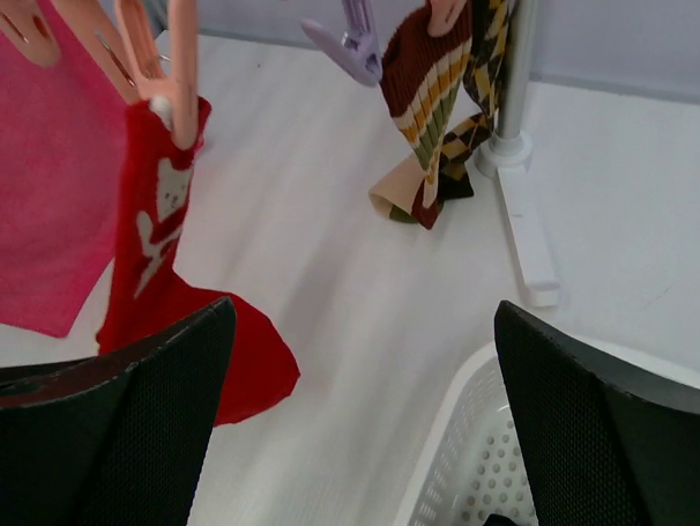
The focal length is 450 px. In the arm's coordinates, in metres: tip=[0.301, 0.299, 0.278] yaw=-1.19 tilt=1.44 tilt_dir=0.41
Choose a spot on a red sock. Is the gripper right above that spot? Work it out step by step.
Red sock: pixel (150, 298)
Going straight down, the gripper lands at: (420, 449)
Error right in the image ~ -0.109 m
Error up in the image ~ 0.032 m
Image right, in the arm's axes = (cos(yaw), sin(yaw)) = (cos(-1.19), sin(-1.19)) = (0.372, -0.928)
Image up, in the arm's axes = (-sin(yaw), cos(yaw)) = (0.928, 0.372)
Move = error right * image right + error up * image up = -0.109 * (0.372, -0.928) + 0.032 * (0.928, 0.372) = (-0.011, 0.113) m
Goal = tip + move = (0.301, 0.299) + (-0.011, 0.113) = (0.290, 0.412) m
Distance to move = sqrt((-0.011)**2 + 0.113**2) = 0.114 m
Lined up (within 0.02 m)? 0.114 >= 0.02, so no
